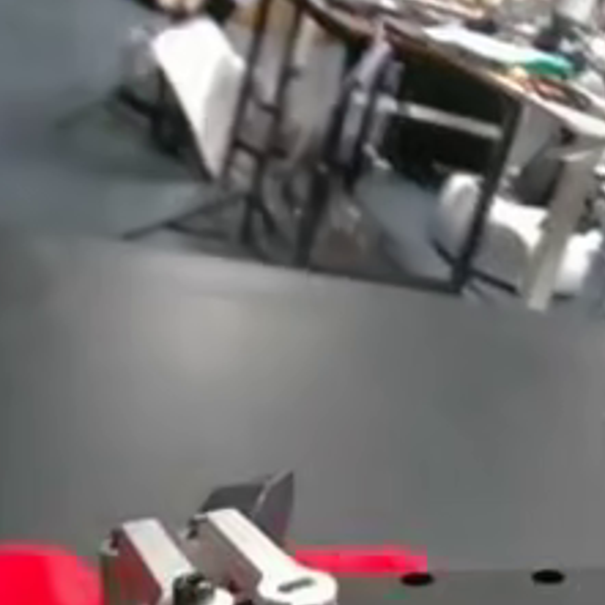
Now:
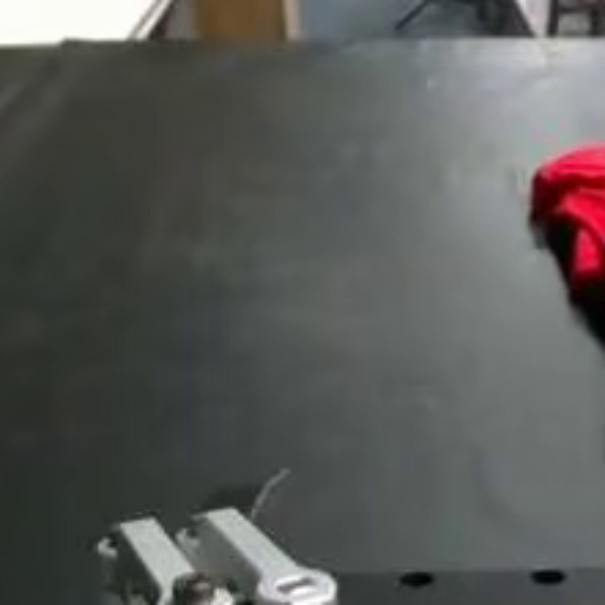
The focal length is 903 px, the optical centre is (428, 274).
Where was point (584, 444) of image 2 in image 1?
out of view
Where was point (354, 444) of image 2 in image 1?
out of view
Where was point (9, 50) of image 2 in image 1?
out of view
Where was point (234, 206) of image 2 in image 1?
out of view
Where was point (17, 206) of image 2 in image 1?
out of view
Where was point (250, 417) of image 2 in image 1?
out of view
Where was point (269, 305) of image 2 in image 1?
out of view
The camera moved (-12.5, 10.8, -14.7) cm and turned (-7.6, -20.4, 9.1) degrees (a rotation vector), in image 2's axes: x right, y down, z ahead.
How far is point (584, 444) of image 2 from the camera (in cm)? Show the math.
Same point in image 1: out of view, so can't triangulate
Depth ≈ 33.1 cm
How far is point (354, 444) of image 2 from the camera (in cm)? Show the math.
Same point in image 1: out of view, so can't triangulate
Depth ≈ 32.8 cm
